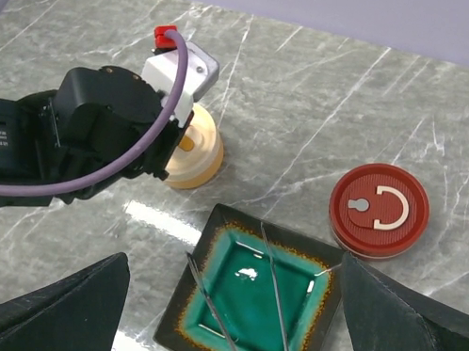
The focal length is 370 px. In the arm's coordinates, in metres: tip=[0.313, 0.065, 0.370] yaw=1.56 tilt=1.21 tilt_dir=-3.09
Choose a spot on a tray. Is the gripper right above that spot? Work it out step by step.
Tray: at (172, 323)
Where the gripper would land: (293, 317)
Gap right in the picture ≈ -0.160 m
Gap up in the picture ≈ -0.007 m
Picture right, in the arm's axes = (cos(yaw), sin(yaw)) = (cos(1.56), sin(1.56)) = (0.011, 1.000)
Picture up, in the arm's axes = (-sin(yaw), cos(yaw)) = (-1.000, 0.011)
Move = gap right × picture right + gap up × picture up = -0.160 × (0.011, 1.000) + (-0.007) × (-1.000, 0.011) = (0.005, -0.160) m
New position = tip + move = (0.313, 0.065) + (0.005, -0.160) = (0.318, -0.095) m
Length of the move = √(0.005² + (-0.160)²) = 0.160 m
Lined up (within 0.02 m)? 0.160 ≥ 0.02, so no
